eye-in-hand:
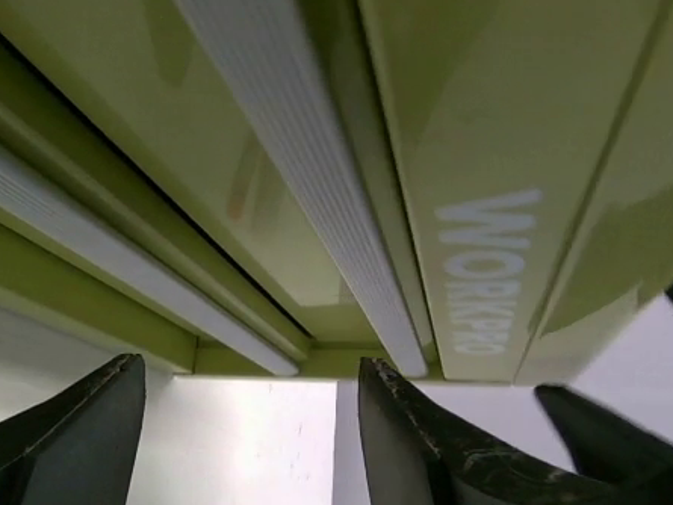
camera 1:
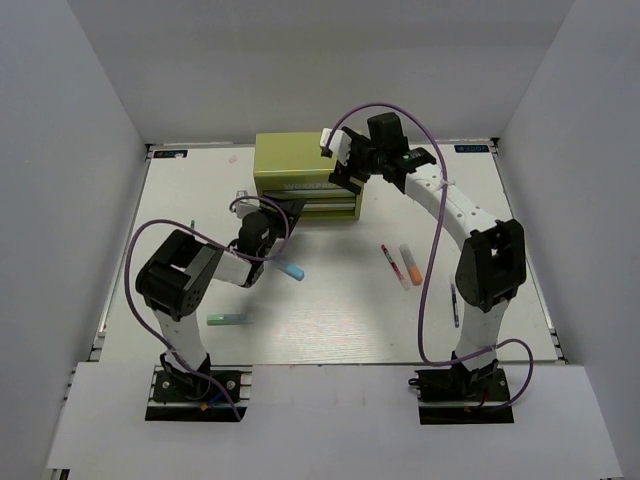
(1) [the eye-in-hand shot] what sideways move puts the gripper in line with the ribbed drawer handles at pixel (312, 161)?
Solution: It's 12 millimetres to the right.
